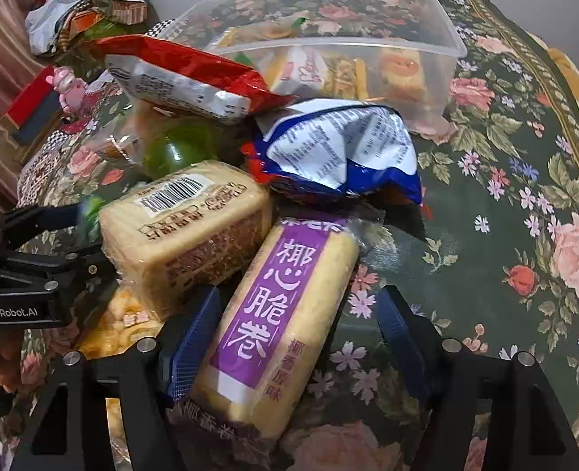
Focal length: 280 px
the blue-white bag at pixel (341, 150) distance from lens - 11 cm.
the surface at (442, 204) vs the beige cracker pack at pixel (189, 230) farther - The surface at (442, 204).
the surface at (482, 238) distance to camera - 12 cm.
the surface at (383, 399) depth - 10 cm.
estimated 3D distance, the blue-white bag at pixel (341, 150) to the purple-labelled roll packet at pixel (279, 311) - 7 cm.
range to the purple-labelled roll packet at pixel (279, 311) - 10 cm.
the surface at (284, 93) depth from viewpoint - 17 cm.
the surface at (461, 126) z distance from camera - 16 cm.
